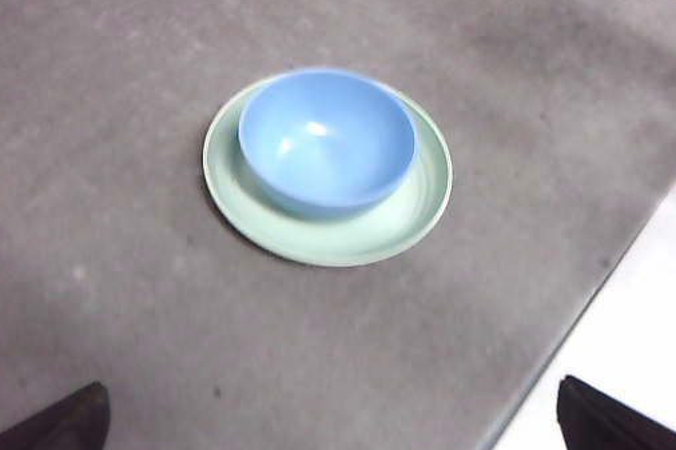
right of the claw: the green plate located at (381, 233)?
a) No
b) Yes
b) Yes
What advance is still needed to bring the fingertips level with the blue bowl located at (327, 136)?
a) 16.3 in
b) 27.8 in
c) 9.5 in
a) 16.3 in
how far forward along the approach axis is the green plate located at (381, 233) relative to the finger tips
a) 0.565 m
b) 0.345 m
b) 0.345 m
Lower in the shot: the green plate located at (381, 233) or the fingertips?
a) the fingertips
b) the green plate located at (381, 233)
a) the fingertips
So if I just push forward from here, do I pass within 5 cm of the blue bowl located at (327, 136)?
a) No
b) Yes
b) Yes
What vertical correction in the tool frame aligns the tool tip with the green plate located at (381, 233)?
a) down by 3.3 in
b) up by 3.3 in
a) down by 3.3 in
